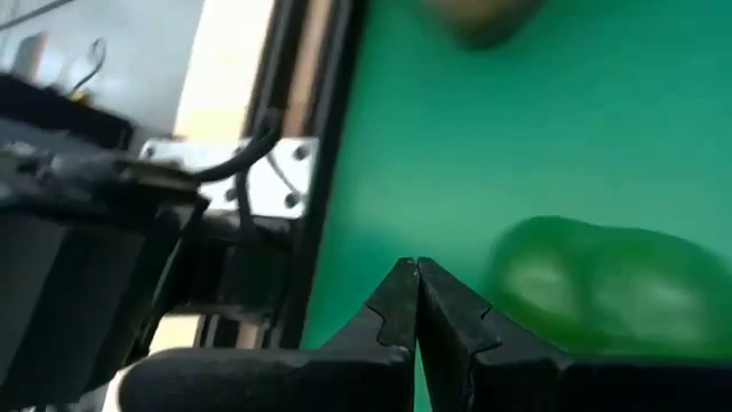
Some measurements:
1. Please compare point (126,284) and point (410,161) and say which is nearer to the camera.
point (126,284)
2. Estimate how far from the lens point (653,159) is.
16.6cm
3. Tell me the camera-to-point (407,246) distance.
21.3cm
